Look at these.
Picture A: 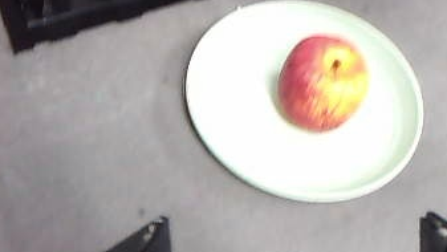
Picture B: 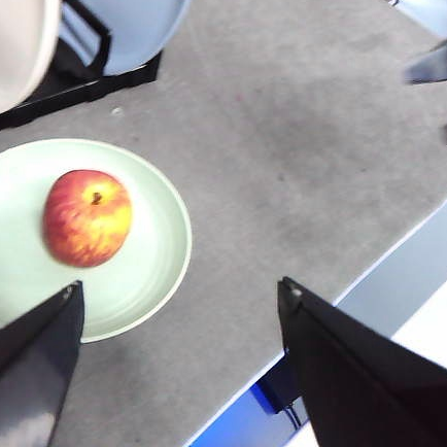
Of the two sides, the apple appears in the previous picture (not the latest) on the right.
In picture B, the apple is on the left.
